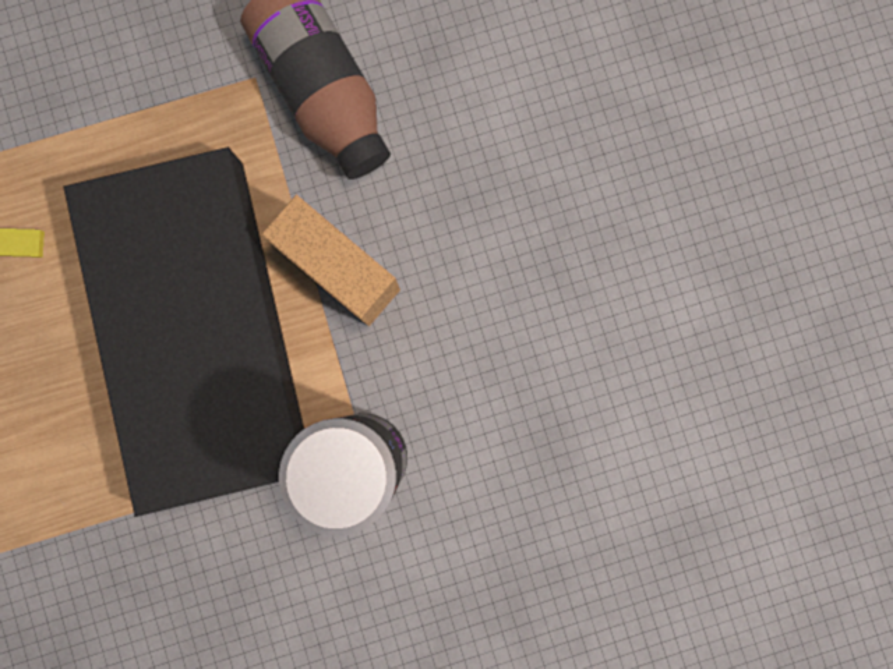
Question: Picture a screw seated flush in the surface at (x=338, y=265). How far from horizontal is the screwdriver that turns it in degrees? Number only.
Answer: 90

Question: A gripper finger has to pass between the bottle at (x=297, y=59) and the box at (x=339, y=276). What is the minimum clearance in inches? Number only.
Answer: 1.1

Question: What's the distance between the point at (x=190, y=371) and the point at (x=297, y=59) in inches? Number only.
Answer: 7.4

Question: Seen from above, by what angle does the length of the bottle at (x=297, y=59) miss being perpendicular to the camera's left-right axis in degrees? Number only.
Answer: 31

